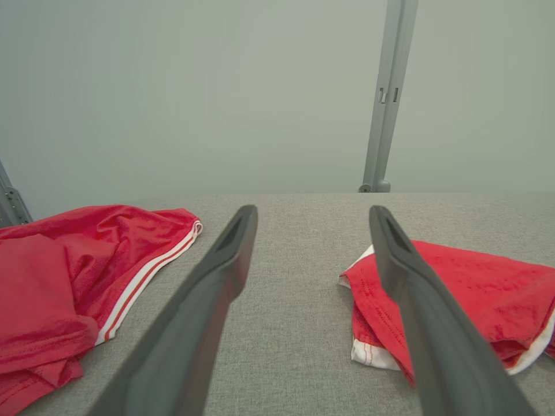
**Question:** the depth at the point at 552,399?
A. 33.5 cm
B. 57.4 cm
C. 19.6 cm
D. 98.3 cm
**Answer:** C

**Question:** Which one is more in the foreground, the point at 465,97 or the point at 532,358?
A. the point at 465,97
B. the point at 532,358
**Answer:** B

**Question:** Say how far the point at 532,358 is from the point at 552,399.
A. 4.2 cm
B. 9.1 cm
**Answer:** A

